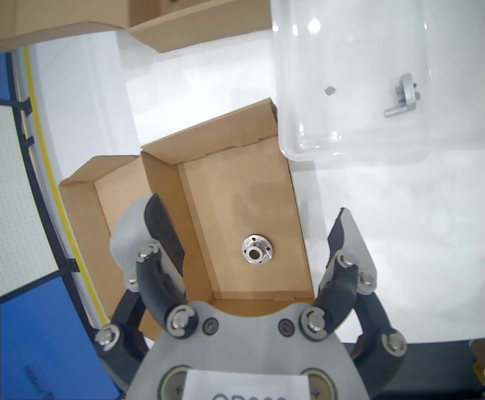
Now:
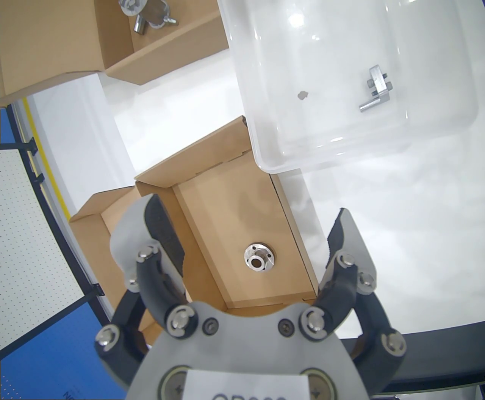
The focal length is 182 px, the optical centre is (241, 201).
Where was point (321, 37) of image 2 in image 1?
[356, 38]
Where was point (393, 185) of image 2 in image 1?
[403, 195]
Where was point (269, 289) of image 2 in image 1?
[263, 283]
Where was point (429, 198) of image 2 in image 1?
[435, 212]
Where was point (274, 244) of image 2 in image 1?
[274, 237]
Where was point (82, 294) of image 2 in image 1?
[56, 268]
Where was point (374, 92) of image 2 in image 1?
[402, 100]
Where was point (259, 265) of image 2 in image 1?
[257, 257]
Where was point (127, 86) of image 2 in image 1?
[146, 52]
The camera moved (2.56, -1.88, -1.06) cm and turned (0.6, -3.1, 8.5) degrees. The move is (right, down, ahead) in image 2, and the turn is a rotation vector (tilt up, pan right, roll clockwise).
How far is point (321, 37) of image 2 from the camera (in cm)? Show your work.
Same point in image 1: (356, 38)
Lens distortion: too large to triangulate
Depth by eye ≈ 22.1 cm
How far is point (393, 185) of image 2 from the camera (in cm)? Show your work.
Same point in image 1: (403, 195)
Lens distortion: too large to triangulate
Depth by eye ≈ 23.8 cm
